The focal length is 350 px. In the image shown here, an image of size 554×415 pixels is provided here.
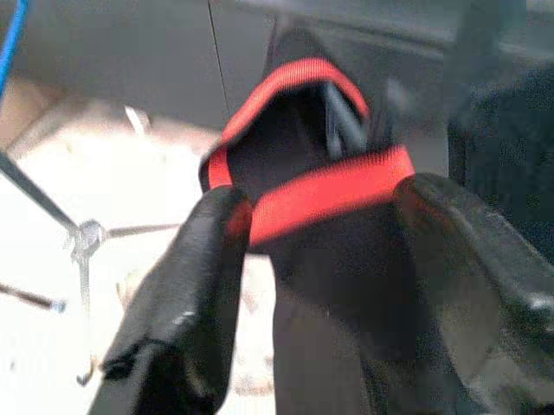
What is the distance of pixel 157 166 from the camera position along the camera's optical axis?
1.097m

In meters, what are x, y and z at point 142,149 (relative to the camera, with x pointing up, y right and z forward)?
(0.178, -0.448, 1.138)

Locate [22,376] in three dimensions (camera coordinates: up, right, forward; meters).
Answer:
(-0.394, -0.584, 0.792)

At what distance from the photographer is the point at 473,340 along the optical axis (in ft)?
0.216

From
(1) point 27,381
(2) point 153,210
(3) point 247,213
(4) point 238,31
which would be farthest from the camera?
(2) point 153,210

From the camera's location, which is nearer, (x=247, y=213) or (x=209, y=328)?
(x=209, y=328)

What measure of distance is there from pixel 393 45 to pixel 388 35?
0.017 metres

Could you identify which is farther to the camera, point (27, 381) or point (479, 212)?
point (27, 381)

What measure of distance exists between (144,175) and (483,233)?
3.658 ft

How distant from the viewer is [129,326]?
0.057 m

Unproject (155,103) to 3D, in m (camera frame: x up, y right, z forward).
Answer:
(0.245, -0.303, 0.850)

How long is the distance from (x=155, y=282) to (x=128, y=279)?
3.066ft

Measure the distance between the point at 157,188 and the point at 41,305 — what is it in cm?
42.1

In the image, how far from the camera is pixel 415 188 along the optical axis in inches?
3.45

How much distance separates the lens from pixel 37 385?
2.567 ft

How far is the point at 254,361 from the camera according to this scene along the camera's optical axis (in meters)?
0.793

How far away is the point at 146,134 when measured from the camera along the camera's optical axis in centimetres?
117.1

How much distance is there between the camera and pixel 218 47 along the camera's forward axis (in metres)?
0.632

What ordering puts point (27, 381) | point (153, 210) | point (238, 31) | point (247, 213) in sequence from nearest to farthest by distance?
point (247, 213), point (238, 31), point (27, 381), point (153, 210)

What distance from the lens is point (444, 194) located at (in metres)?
0.078

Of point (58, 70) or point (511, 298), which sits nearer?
point (511, 298)

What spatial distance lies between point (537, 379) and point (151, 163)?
3.782ft
